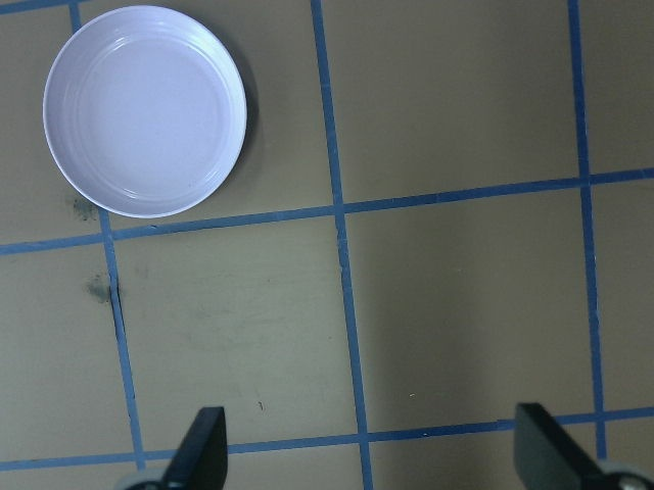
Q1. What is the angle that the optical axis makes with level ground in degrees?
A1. 84 degrees

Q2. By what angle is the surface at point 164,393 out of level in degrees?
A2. 0 degrees

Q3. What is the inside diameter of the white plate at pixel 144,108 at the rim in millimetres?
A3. 188 millimeters

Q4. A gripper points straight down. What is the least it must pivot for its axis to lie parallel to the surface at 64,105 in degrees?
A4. 53 degrees

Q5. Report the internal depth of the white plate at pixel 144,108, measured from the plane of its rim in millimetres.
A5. 22 millimeters

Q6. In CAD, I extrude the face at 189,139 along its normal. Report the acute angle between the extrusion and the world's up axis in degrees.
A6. 1 degree

